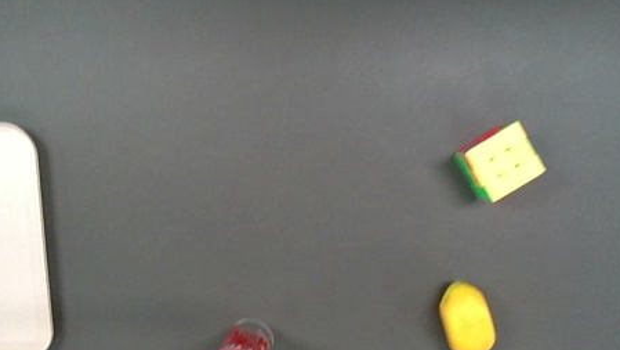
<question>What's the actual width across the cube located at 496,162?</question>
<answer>Roughly 6.6 cm.</answer>
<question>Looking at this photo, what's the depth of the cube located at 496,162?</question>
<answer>Roughly 51.3 cm.</answer>
